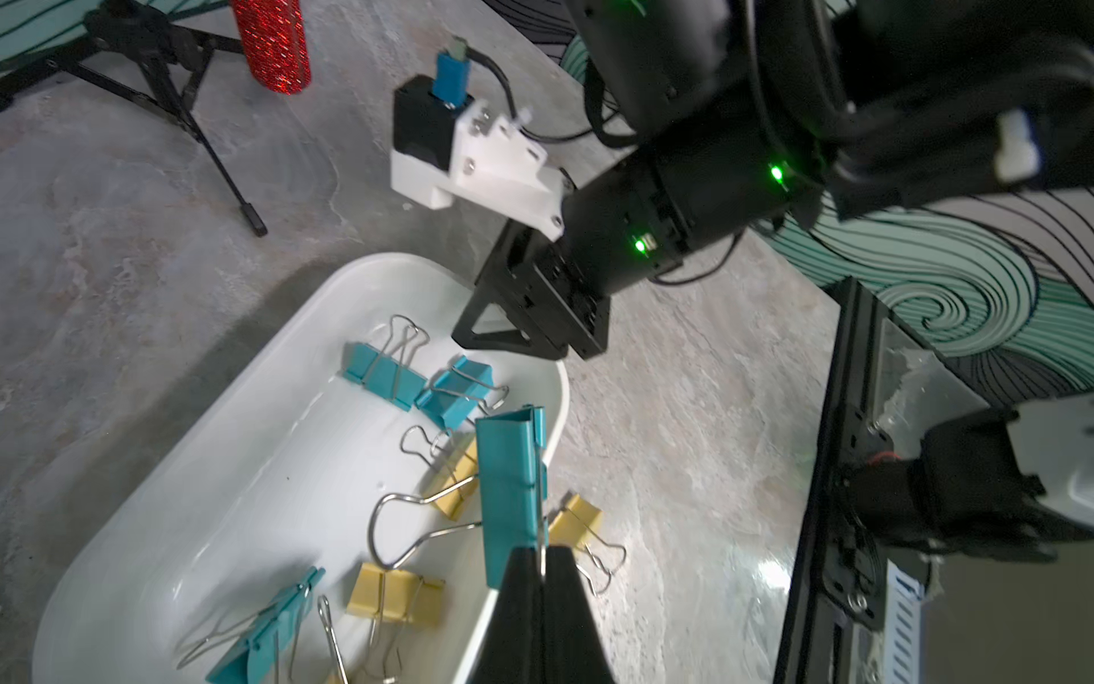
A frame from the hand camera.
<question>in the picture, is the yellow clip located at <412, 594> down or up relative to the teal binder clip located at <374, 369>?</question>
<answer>down</answer>
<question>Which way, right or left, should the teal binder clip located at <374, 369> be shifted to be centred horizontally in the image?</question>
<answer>right</answer>
